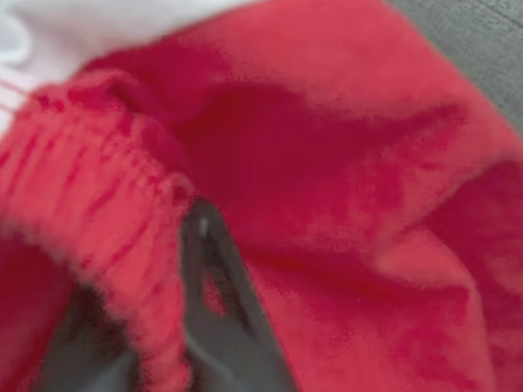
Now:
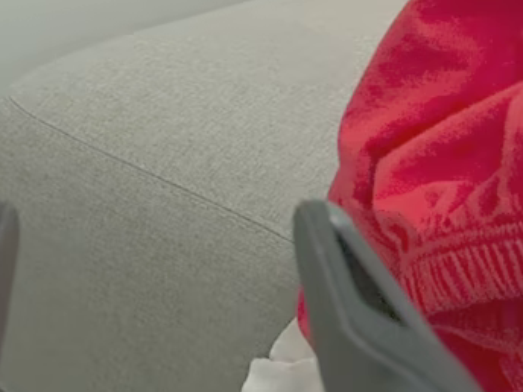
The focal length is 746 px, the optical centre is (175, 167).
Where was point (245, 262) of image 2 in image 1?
[408, 12]
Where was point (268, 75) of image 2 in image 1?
out of view
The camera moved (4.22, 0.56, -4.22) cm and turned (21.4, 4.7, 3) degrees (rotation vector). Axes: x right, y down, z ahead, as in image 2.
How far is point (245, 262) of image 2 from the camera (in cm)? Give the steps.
Match in image 1: (408, 12)
Lens distortion: small
Without the rotation = (408, 12) rotated by (-21.4, -4.7, -3) degrees = (339, 284)
Parallax in x = 339 − 245 = 94 px
Pixels from centre = 339 − 175 = 164 px
Depth = (focal length × move right − pixels from centre × move ahead) ÷ parallax = (746 × 4.22 − 164 × (-4.22)) ÷ 94 = (3148.12 − (-692.08)) ÷ 94 = 3840.2 ÷ 94 = 40.9 cm
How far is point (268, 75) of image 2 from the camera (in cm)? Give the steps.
Match in image 1: out of view, so can't triangulate
Depth ≈ 53.5 cm
